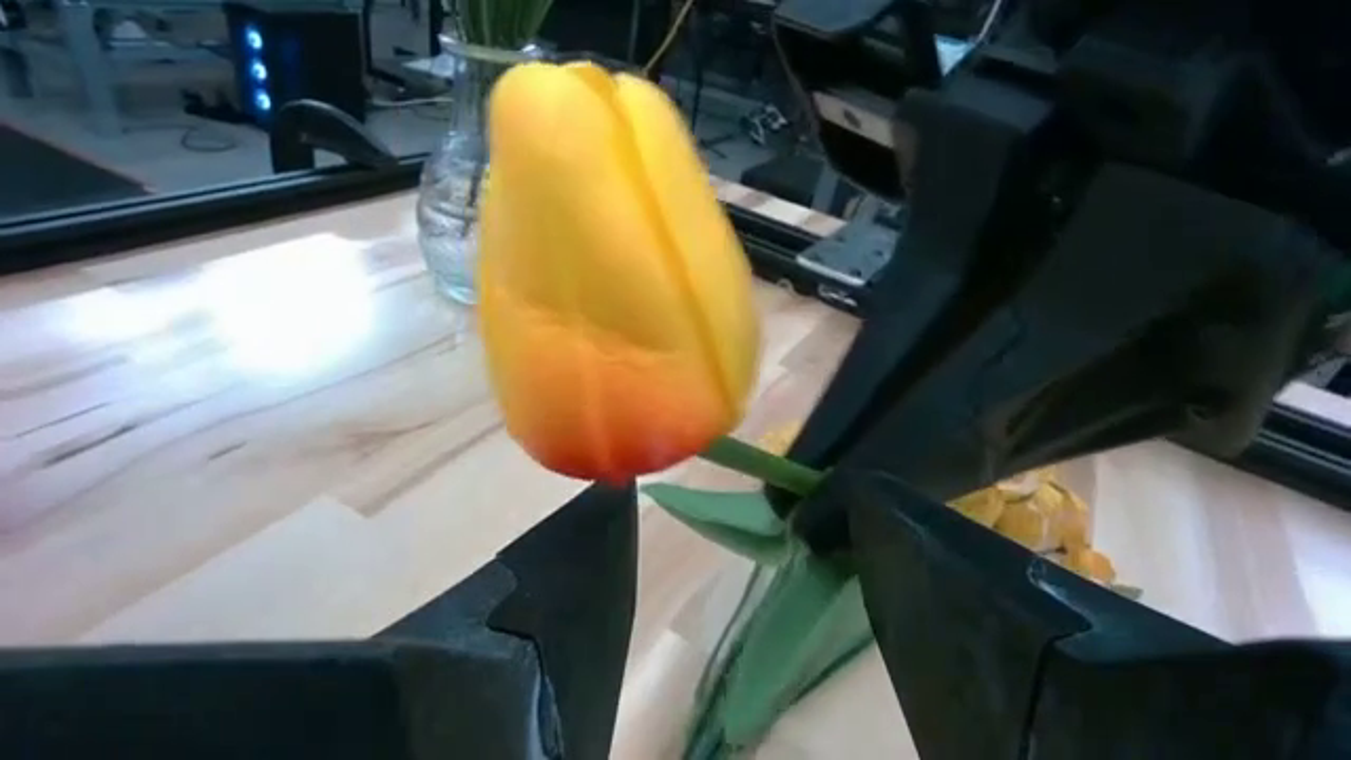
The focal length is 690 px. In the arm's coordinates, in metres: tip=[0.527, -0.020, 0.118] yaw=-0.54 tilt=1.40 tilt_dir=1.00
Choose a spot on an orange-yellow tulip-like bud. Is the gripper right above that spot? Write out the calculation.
Orange-yellow tulip-like bud: at (617, 307)
Where the gripper would land: (745, 505)
Gap right in the picture ≈ -0.025 m
Gap up in the picture ≈ -0.022 m, ignoring height (the point only appears above the landing spot because of the viewpoint)
Picture right, in the arm's axes = (cos(yaw), sin(yaw)) = (cos(-0.54), sin(-0.54)) = (0.858, -0.514)
Picture up, in the arm's axes = (-sin(yaw), cos(yaw)) = (0.514, 0.858)
Move = gap right * picture right + gap up * picture up = -0.025 * (0.858, -0.514) + (-0.022) * (0.514, 0.858) = (-0.033, -0.006) m
Target = tip + move = (0.527, -0.020) + (-0.033, -0.006) = (0.494, -0.026) m
Length of the move = sqrt((-0.033)^2 + (-0.006)^2) = 0.034 m
Lined up (within 0.02 m)? 0.034 >= 0.02, so no
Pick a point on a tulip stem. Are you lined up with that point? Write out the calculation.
Tulip stem: at (763, 465)
Where the gripper would land: (745, 505)
Gap right in the picture ≈ 0.002 m
Gap up in the picture ≈ 0.006 m
Picture right, in the arm's axes = (cos(yaw), sin(yaw)) = (cos(-0.54), sin(-0.54)) = (0.858, -0.514)
Picture up, in the arm's axes = (-sin(yaw), cos(yaw)) = (0.514, 0.858)
Move = gap right * picture right + gap up * picture up = 0.002 * (0.858, -0.514) + 0.006 * (0.514, 0.858) = (0.005, 0.004) m
Target = tip + move = (0.527, -0.020) + (0.005, 0.004) = (0.532, -0.016) m
Length of the move = sqrt(0.005^2 + 0.004^2) = 0.006 m
Lined up (within 0.02 m)? 0.006 < 0.02, so yes
